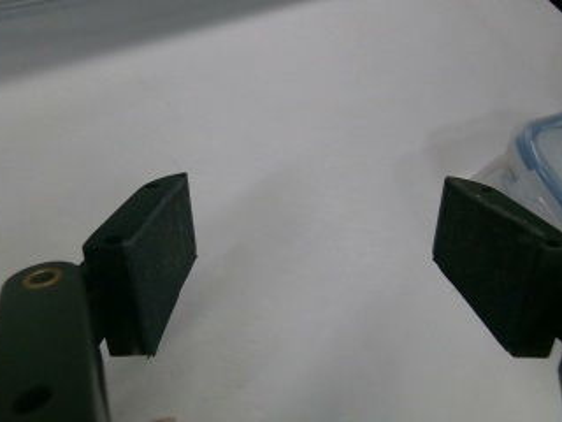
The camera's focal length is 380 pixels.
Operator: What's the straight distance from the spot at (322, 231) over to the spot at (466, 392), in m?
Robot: 0.091 meters
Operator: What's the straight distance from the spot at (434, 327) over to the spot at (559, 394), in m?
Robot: 0.071 meters
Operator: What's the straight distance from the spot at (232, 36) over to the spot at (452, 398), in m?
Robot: 0.208 meters
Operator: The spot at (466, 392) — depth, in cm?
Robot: 15.8 centimeters
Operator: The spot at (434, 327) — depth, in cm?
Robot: 16.8 centimeters
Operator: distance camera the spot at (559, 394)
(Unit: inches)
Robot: 6.9 inches
